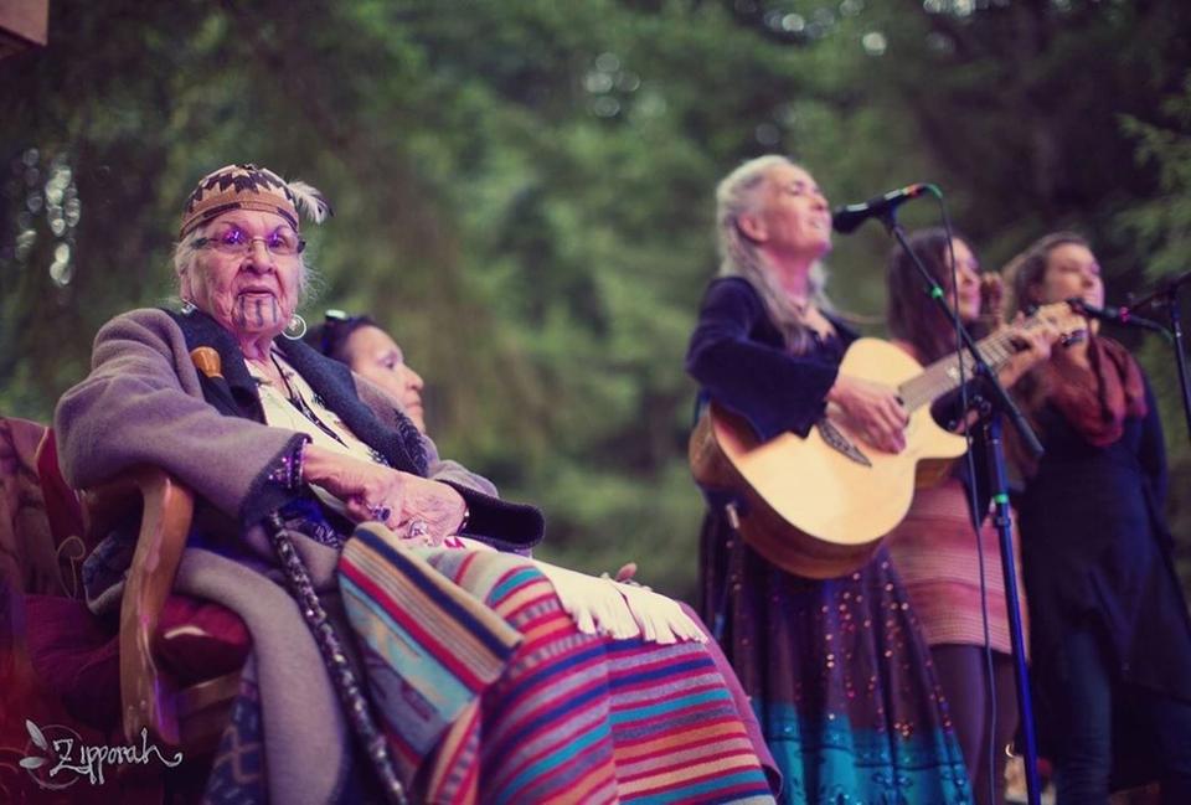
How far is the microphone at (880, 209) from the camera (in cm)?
359.4
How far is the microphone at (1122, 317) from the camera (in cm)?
353.7
